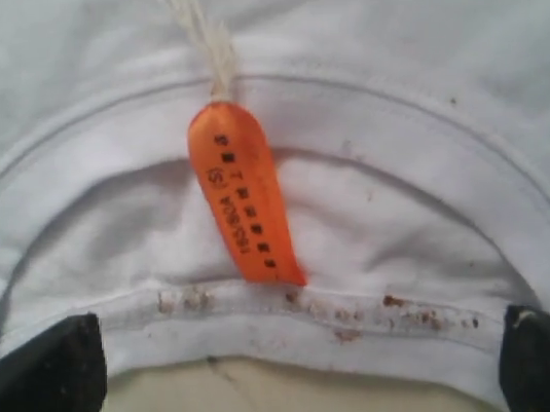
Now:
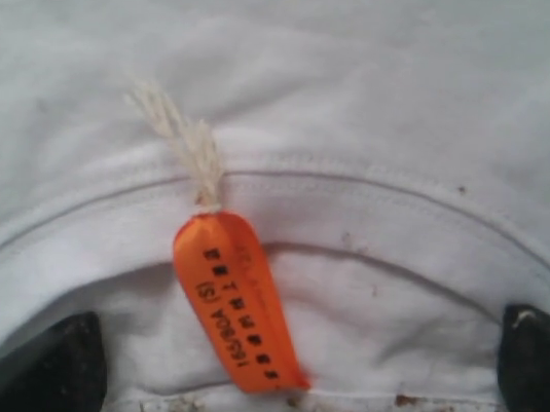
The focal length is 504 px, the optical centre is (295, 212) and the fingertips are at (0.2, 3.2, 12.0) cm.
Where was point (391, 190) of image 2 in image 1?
[388, 100]
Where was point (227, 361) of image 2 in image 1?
[233, 248]
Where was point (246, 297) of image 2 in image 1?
[251, 188]
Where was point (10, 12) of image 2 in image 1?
out of view
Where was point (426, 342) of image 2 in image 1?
[415, 250]
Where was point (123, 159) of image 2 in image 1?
[154, 60]
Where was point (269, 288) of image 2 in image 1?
[274, 189]
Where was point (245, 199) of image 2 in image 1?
[257, 103]
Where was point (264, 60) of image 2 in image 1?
out of view
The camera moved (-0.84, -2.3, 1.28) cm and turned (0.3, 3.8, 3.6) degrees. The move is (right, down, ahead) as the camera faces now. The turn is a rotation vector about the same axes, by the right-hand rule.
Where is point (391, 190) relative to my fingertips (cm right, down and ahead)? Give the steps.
In image 1: (388, 100)
Lens distortion: small
Without the rotation = (388, 100) rotated by (-0.3, -3.8, -3.6) degrees = (347, 99)
Disparity in y = 99 - 190 = -91 px
Pixels from centre = 99 - 212 = -113 px
Depth = (focal length * move down - pixels from centre * move ahead) / disparity = (504 * (-2.3) - (-113) * 1.28) / (-91) = (-1159.2 - (-144.64)) / (-91) = -1014.56 / (-91) = 11.1 cm
Right of the camera = (x - centre x) * depth / focal length = (391 - 295) * 11.1 / 504 = 2.1 cm
Down from the camera = (y - centre y) * depth / focal length = (190 - 212) * 11.1 / 504 = -0.5 cm
Offset = (right, down, depth) - fingertips = (2.1, -0.5, 11.1) - (0.2, 3.2, 12.0) = (1.9, -3.7, -0.9) cm
If I closed now, would that point be between the fingertips? no
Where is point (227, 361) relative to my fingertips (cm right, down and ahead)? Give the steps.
In image 1: (233, 248)
Lens distortion: small
Without the rotation = (233, 248) rotated by (-0.3, -3.8, -3.6) degrees = (201, 256)
Disparity in y = 256 - 361 = -105 px
Pixels from centre = 256 - 212 = 44 px
Depth = (focal length * move down - pixels from centre * move ahead) / disparity = (504 * (-2.3) - 44 * 1.28) / (-105) = (-1159.2 - 56.32) / (-105) = -1215.52 / (-105) = 11.6 cm
Right of the camera = (x - centre x) * depth / focal length = (227 - 295) * 11.6 / 504 = -1.6 cm
Down from the camera = (y - centre y) * depth / focal length = (361 - 212) * 11.6 / 504 = 3.4 cm
Offset = (right, down, depth) - fingertips = (-1.6, 3.4, 11.6) - (0.2, 3.2, 12.0) = (-1.8, 0.2, -0.4) cm
If I closed now, would that point be between the fingertips? yes
